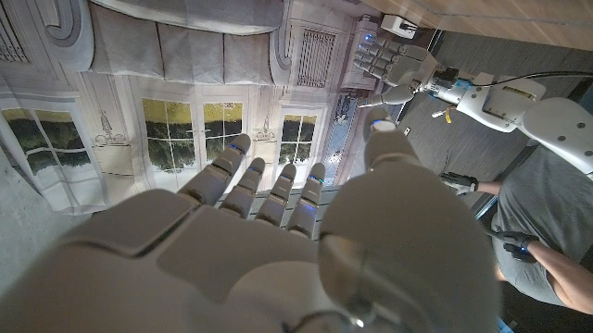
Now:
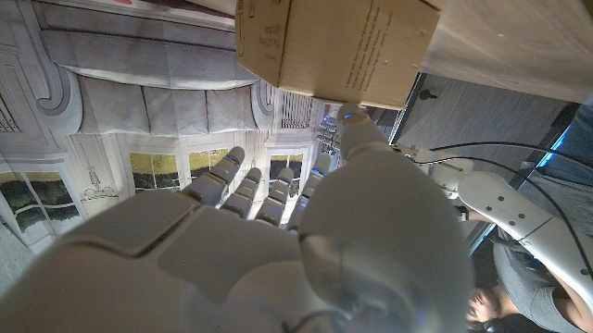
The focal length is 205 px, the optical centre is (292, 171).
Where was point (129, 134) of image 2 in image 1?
[142, 77]
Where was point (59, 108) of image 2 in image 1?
[70, 39]
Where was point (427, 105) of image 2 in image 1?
hidden
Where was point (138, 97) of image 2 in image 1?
[152, 35]
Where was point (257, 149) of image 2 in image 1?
[271, 106]
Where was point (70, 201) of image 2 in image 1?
[82, 146]
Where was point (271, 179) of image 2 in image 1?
[283, 141]
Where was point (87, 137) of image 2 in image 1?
[99, 76]
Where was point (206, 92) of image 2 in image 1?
[223, 36]
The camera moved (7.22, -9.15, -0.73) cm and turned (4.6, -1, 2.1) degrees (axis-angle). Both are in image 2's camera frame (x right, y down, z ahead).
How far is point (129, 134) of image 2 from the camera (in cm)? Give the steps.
In image 1: (142, 77)
Lens distortion: small, but non-square pixels can throw off triangulation
Depth ≈ 69.2 cm
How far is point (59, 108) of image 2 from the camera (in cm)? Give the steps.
In image 1: (70, 39)
Lens distortion: small, but non-square pixels can throw off triangulation
Depth ≈ 58.4 cm
